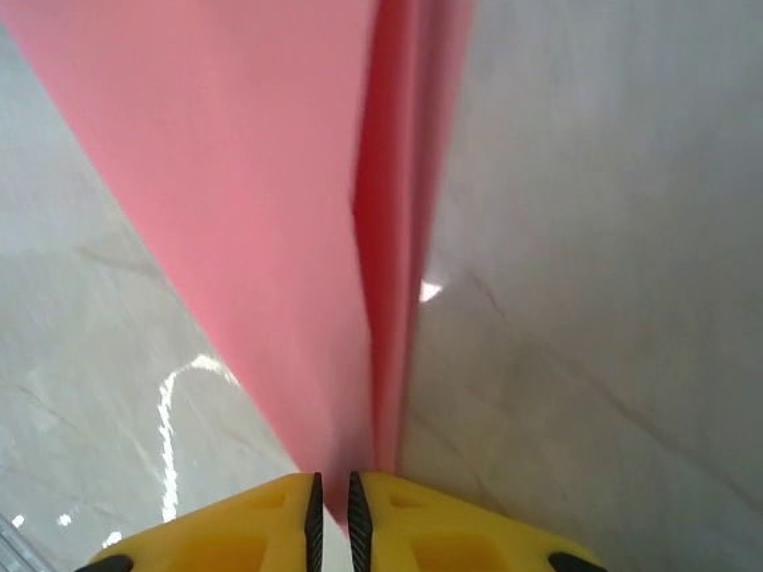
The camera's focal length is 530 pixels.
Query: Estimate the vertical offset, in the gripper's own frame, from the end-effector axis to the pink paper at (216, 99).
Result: 6.5 cm up
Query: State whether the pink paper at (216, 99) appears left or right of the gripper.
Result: left
